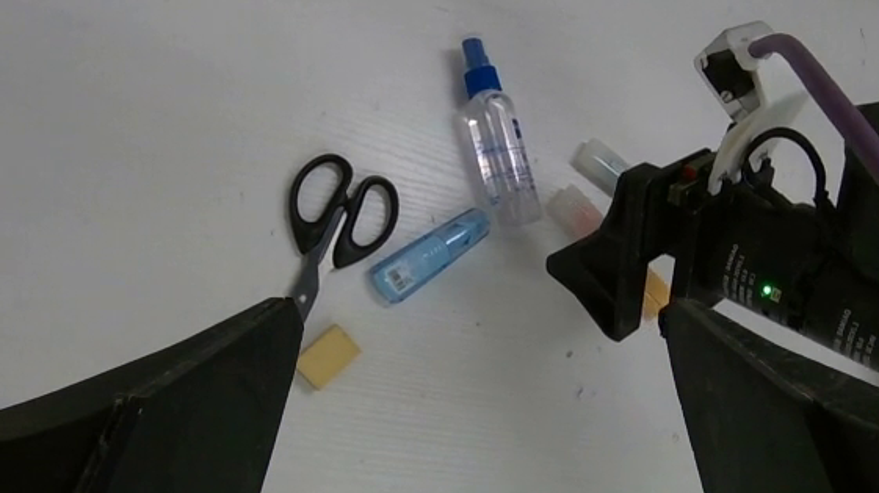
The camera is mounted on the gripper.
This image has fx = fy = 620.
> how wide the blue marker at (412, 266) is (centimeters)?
~2.4 cm
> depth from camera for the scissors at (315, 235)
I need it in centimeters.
~35.4 cm
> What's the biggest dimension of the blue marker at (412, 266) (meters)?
~0.084 m
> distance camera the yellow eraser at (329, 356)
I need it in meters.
~0.343 m
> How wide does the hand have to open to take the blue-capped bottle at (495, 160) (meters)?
~0.042 m
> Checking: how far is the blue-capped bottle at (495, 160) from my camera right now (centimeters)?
~39.3 cm
